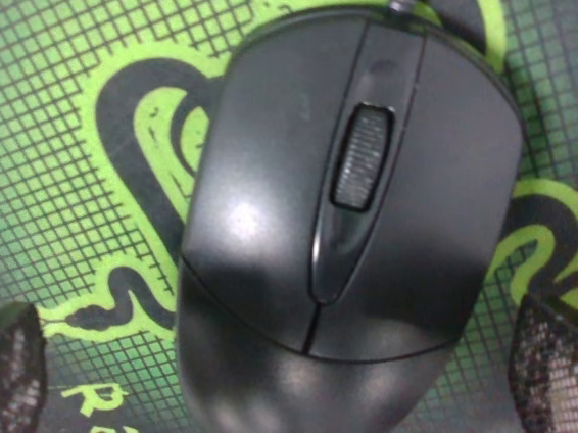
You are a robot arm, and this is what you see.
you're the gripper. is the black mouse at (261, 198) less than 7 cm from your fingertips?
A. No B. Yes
B. Yes
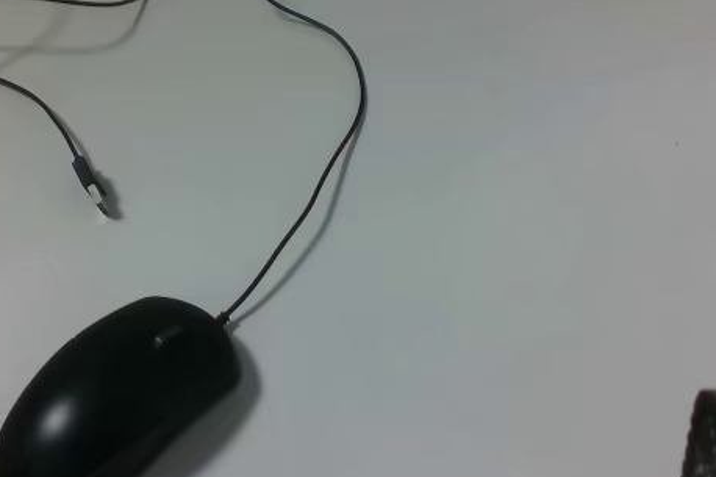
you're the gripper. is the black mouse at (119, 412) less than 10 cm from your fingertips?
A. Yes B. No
B. No
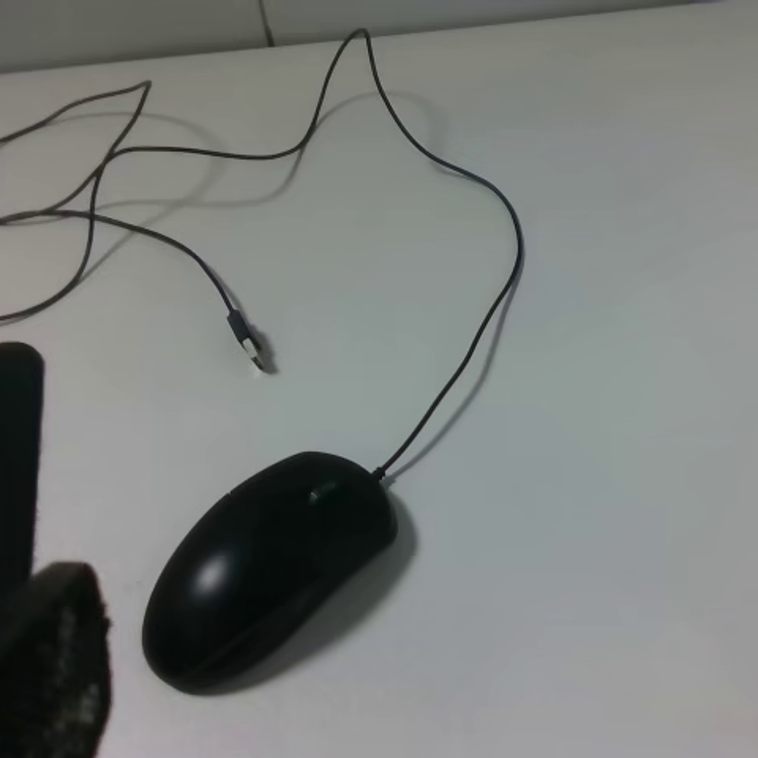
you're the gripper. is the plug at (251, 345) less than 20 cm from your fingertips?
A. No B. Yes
A. No
